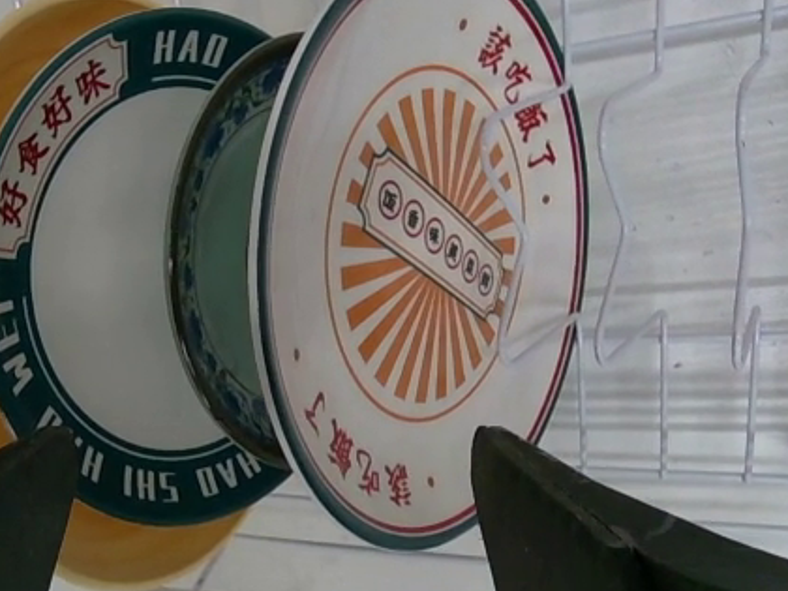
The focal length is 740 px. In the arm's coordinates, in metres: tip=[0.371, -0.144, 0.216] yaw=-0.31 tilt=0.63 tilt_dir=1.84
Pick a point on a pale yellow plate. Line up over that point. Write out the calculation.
Pale yellow plate: pixel (109, 554)
Going straight down, the gripper lands at: (372, 329)
Error right in the image ≈ -0.078 m
Error up in the image ≈ -0.077 m
Image right, in the arm's axes = (cos(yaw), sin(yaw)) = (cos(-0.31), sin(-0.31)) = (0.952, -0.305)
Image up, in the arm's axes = (-sin(yaw), cos(yaw)) = (0.305, 0.952)
Move = error right × image right + error up × image up = -0.078 × (0.952, -0.305) + (-0.077) × (0.305, 0.952) = (-0.098, -0.050) m
Goal = tip + move = (0.371, -0.144) + (-0.098, -0.050) = (0.273, -0.194) m
Length of the move = √((-0.098)² + (-0.050)²) = 0.110 m
Already lined up (within 0.02 m)? 0.110 ≥ 0.02, so no
